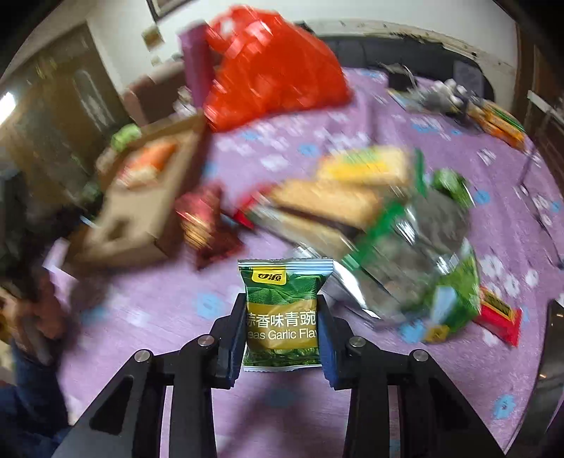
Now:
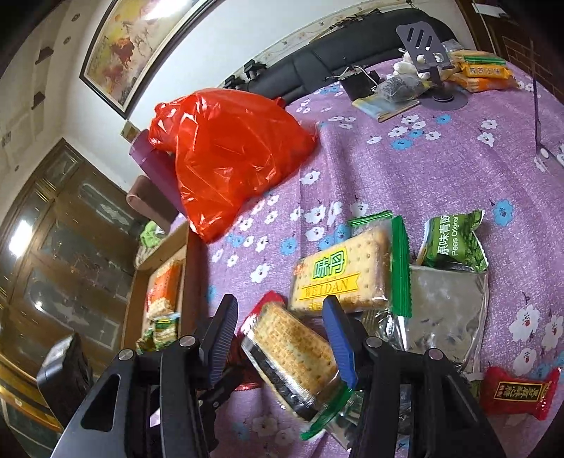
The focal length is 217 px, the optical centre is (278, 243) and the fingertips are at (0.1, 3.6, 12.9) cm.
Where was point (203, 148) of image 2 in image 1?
[260, 55]
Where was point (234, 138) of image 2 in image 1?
[289, 61]
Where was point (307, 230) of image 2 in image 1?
[329, 145]
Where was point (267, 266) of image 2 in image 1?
[283, 158]
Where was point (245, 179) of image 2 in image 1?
[280, 96]
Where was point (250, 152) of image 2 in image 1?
[297, 77]
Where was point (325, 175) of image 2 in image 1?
[353, 119]
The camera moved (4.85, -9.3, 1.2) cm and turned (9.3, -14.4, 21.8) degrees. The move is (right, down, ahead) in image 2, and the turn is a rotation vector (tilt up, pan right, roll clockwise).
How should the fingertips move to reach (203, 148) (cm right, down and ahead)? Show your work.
In image 1: (260, 55)
Lens distortion: too large to triangulate
Depth by eye ≈ 26.7 cm
Right of the camera ≈ -10.3 cm
Down from the camera ≈ -13.1 cm
From the fingertips = (right, down, depth) − fingertips = (-10.3, -13.1, 26.7) − (0.1, 3.6, 12.9) = (-10.4, -16.7, 13.8) cm
Would closing now pinch that exact spot? no
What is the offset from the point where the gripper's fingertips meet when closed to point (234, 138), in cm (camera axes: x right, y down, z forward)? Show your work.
In image 1: (289, 61)
Lens distortion: too large to triangulate
Depth by eye ≈ 27.4 cm
Right of the camera ≈ -6.1 cm
Down from the camera ≈ -14.6 cm
From the fingertips = (right, down, depth) − fingertips = (-6.1, -14.6, 27.4) − (0.1, 3.6, 12.9) = (-6.2, -18.2, 14.5) cm
Would closing now pinch that exact spot? no
